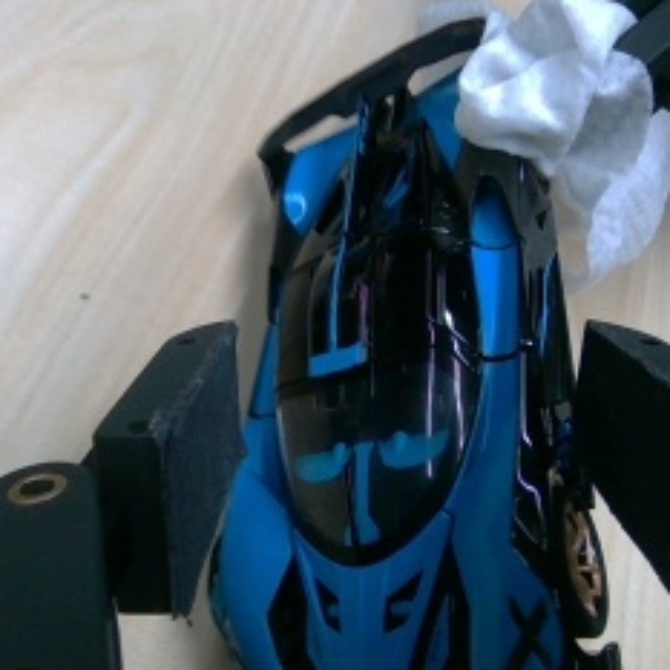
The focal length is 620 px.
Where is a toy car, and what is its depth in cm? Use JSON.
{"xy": [406, 550], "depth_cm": 9.1}
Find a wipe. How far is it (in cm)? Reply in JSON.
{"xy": [553, 107], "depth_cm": 11.4}
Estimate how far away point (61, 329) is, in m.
0.14
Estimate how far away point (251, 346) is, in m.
0.16
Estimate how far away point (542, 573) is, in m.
0.08
